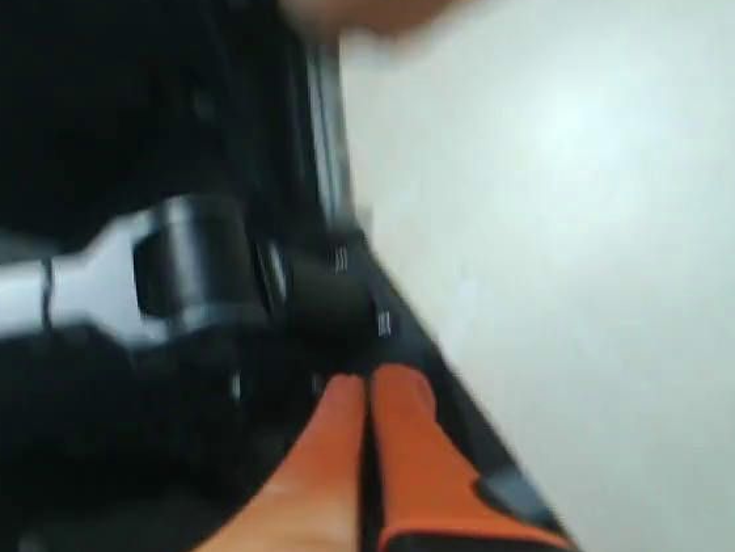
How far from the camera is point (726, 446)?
0.320 m

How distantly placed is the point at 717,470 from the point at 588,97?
24.0cm

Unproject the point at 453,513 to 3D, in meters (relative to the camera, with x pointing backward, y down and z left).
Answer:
(-0.074, 0.026, -0.010)

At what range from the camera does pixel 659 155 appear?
38.7 centimetres

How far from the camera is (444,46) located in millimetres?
527

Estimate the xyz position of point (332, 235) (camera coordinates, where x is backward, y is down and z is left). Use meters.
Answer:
(-0.530, -0.034, 0.029)

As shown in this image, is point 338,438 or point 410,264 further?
point 410,264

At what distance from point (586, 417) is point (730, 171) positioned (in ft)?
0.519

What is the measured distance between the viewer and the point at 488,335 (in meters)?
0.416

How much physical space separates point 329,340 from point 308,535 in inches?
13.92

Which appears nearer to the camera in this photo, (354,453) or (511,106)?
(354,453)

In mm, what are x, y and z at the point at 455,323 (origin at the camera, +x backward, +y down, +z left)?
(-434, 31, -59)

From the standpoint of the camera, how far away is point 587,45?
443mm

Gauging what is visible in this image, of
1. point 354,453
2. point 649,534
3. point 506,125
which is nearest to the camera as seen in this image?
point 354,453

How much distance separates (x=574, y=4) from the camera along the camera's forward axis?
0.462 m

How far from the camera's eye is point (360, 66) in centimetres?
58.4

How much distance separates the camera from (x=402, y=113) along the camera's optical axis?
20.92 inches

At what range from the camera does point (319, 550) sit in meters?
0.067

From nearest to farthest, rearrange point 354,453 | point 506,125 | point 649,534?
1. point 354,453
2. point 649,534
3. point 506,125

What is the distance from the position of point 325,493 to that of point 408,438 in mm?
17

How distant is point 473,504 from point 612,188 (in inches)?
14.16

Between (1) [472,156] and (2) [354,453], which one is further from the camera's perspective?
(1) [472,156]

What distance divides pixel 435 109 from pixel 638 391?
0.875 ft
